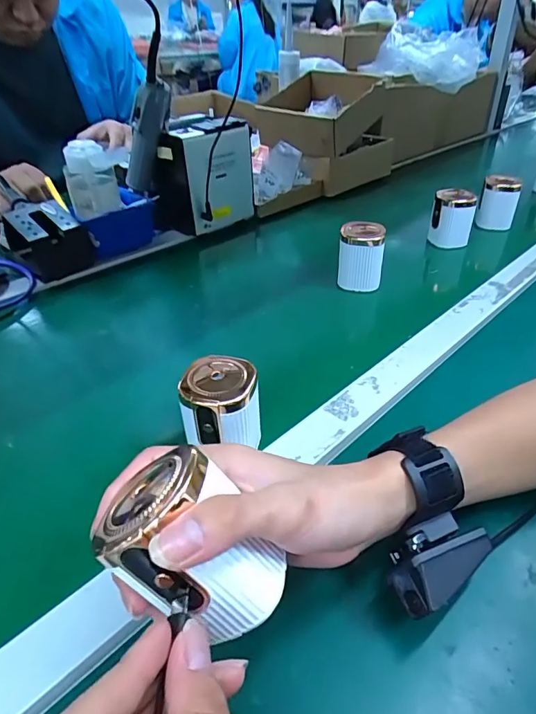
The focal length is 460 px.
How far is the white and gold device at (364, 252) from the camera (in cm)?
57.0
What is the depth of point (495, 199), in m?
0.691
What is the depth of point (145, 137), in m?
0.614
